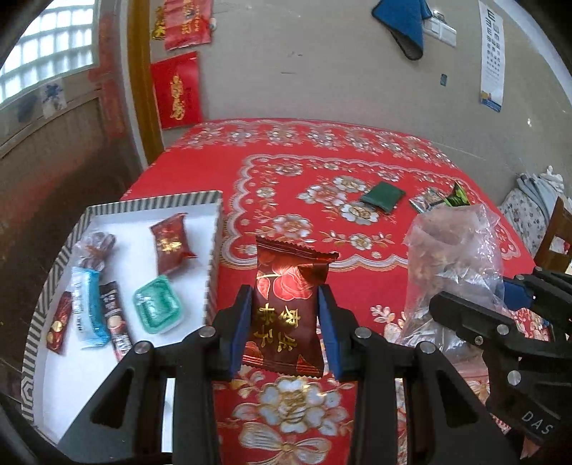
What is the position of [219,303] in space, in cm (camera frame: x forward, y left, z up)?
(19.5, 6.0, -6.3)

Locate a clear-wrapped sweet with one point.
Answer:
[97, 247]

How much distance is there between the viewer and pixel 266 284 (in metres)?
0.115

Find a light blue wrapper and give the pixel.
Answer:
(88, 309)

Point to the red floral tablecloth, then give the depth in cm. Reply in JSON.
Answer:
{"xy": [322, 172], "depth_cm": 38.0}

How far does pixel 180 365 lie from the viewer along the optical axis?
58 millimetres

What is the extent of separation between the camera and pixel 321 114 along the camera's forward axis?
2.085ft

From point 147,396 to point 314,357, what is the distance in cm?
8.1

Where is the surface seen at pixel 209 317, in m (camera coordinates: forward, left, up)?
(0.155, 0.057, -0.063)

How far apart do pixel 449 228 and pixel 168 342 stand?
0.761 ft

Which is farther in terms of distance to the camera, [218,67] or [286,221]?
[218,67]

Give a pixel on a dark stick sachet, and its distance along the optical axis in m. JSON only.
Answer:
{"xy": [116, 322], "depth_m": 0.154}

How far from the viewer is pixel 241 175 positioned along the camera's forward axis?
0.363 m

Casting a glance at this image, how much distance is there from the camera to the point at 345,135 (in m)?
0.548

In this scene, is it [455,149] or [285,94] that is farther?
[455,149]

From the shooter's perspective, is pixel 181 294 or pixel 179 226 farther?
pixel 179 226

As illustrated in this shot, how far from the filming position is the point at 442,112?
572 mm

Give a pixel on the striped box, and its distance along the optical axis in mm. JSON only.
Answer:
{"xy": [213, 258], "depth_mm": 192}

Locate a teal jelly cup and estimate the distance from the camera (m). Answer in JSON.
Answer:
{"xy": [157, 309], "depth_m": 0.163}

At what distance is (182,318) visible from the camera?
0.581ft

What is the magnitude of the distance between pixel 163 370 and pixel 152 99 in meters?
0.810

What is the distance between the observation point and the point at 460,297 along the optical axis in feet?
0.272

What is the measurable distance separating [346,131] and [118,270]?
633mm
